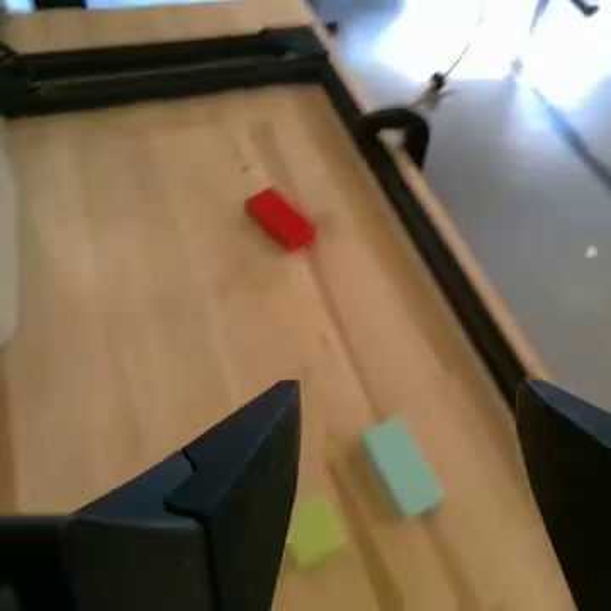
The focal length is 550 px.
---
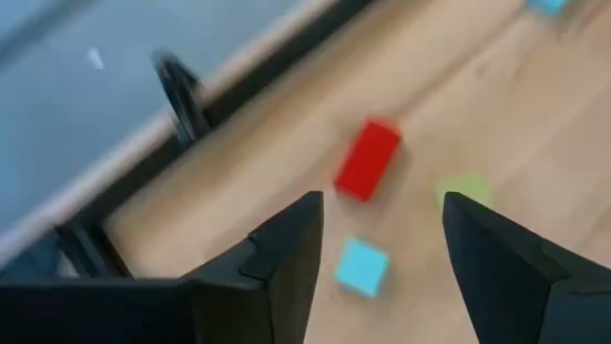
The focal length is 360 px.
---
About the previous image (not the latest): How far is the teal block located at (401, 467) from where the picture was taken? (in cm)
36 centimeters
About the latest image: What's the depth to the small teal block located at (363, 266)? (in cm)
24 centimeters
